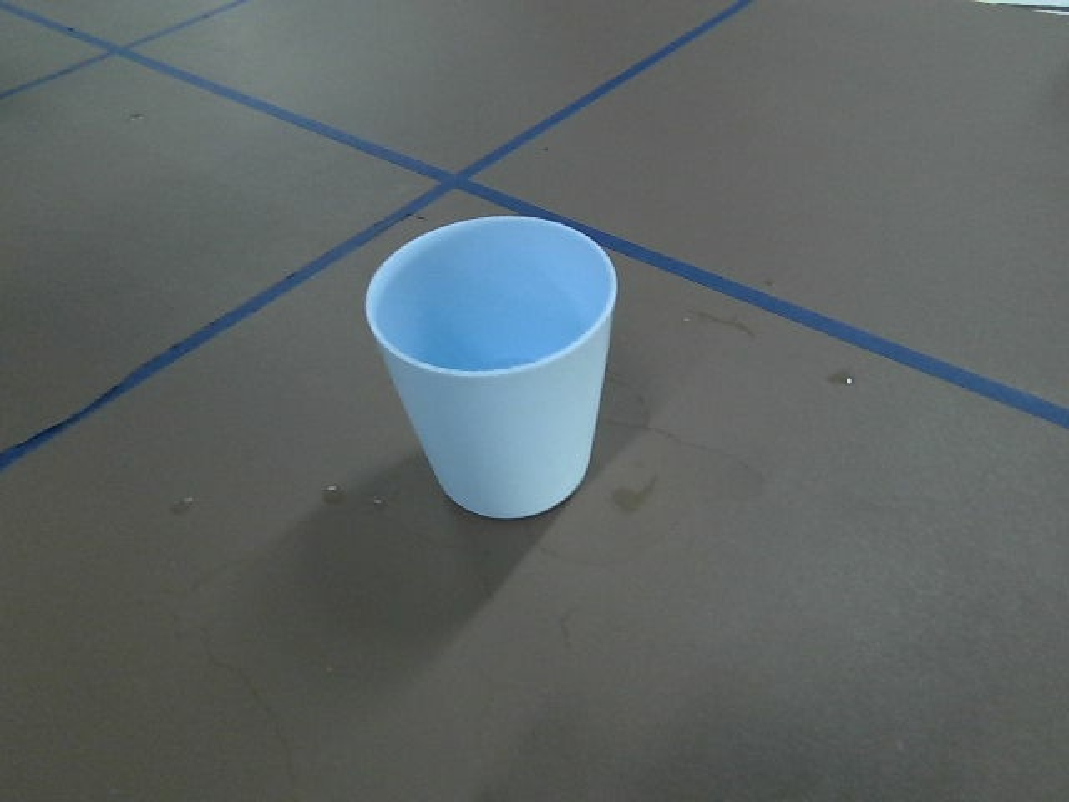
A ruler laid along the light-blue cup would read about 0.10 m.
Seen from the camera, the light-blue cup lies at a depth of 0.21 m.
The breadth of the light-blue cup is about 0.07 m.
